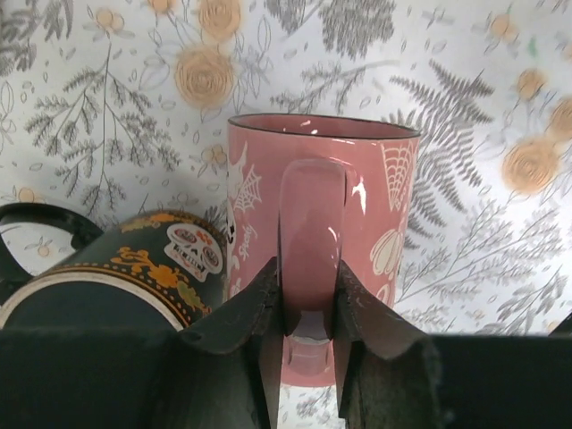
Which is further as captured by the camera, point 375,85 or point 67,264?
point 375,85

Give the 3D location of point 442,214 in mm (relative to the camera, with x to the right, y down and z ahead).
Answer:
(117, 0, 277)

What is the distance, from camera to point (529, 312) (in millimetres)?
294

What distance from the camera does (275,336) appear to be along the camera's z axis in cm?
9.9

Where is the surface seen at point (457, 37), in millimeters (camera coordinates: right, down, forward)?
(113, -117, 246)

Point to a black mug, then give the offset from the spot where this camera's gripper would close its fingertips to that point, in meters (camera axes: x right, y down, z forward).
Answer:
(147,264), offset (-0.078, 0.005, 0.051)

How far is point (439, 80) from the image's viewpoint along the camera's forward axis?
25.3cm

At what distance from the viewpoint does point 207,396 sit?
5.0 cm

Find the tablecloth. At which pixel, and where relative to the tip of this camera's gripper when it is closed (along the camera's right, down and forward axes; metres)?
(513, 80), offset (0.146, -0.111, 0.101)

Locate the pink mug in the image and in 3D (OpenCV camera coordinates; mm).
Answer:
(375, 206), at (34, -3, 145)

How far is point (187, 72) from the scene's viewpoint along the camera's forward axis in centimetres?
26.2

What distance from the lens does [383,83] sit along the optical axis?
0.256 meters

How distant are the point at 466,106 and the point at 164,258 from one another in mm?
218

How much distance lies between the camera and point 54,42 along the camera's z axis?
10.31 inches

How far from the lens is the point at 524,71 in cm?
24.8

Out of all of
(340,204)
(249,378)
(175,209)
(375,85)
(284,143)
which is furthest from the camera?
(175,209)

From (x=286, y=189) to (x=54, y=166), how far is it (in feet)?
0.786

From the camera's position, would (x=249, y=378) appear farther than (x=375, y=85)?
No

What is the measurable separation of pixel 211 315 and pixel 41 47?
26.0cm

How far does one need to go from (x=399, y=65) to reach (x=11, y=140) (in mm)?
273
